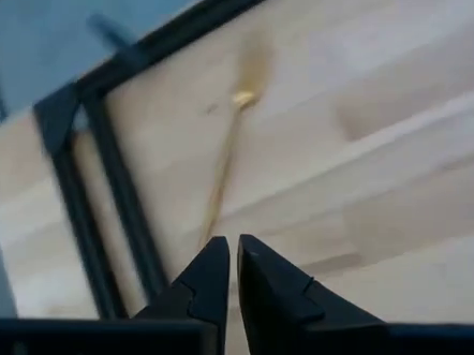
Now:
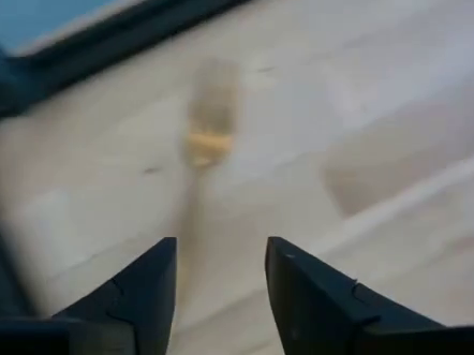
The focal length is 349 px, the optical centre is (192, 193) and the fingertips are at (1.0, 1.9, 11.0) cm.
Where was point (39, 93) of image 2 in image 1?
[145, 64]
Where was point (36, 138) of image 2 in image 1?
[143, 92]
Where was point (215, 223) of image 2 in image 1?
[251, 144]
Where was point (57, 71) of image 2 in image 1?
[156, 49]
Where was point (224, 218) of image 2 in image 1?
[258, 140]
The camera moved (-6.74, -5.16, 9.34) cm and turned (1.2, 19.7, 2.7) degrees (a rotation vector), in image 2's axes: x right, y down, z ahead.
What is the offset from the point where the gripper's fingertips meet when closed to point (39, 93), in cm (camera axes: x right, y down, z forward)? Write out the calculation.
In image 1: (145, 64)
Lens distortion: small, but the point shifts too little to triangulate reliably
Depth by eye ≈ 19.3 cm
Right of the camera = (x - centre x) × depth / focal length = (39 - 192) × 19.3 / 349 = -8.5 cm
Down from the camera = (y - centre y) × depth / focal length = (93 - 193) × 19.3 / 349 = -5.5 cm
From the fingertips = (right, down, depth) - fingertips = (-8.5, -5.5, 19.3) - (1.0, 1.9, 11.0) = (-9.5, -7.4, 8.3) cm
Between the fingers? no
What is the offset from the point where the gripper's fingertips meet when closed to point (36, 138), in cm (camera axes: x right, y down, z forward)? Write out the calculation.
In image 1: (143, 92)
Lens distortion: small
Corrected for the turn = (143, 92) rotated by (-1.2, -19.7, -2.7) degrees = (4, 94)
Disparity in y = 94 - 138 = -44 px
Pixels from centre = 94 - 193 = -99 px
Depth = (focal length × move down - pixels from centre × move ahead) / disparity = (349 × (-5.16) - (-99) × 9.34) / (-44) = (-1800.84 - (-924.66)) / (-44) = -876.18 / (-44) = 19.9 cm
Right of the camera = (x - centre x) × depth / focal length = (36 - 192) × 19.9 / 349 = -8.9 cm
Down from the camera = (y - centre y) × depth / focal length = (138 - 193) × 19.9 / 349 = -3.1 cm
From the fingertips = (right, down, depth) - fingertips = (-8.9, -3.1, 19.9) - (1.0, 1.9, 11.0) = (-9.9, -5.0, 8.9) cm
Between the fingers? no
